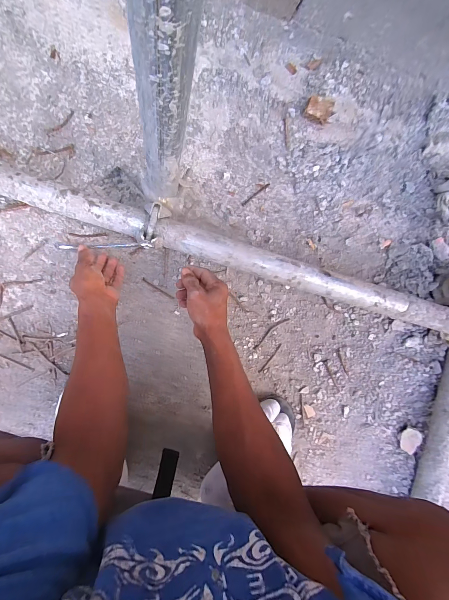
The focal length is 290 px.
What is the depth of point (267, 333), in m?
0.607
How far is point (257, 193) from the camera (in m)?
0.601
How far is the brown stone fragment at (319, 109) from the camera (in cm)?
59.1
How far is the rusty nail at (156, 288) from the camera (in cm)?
58.7
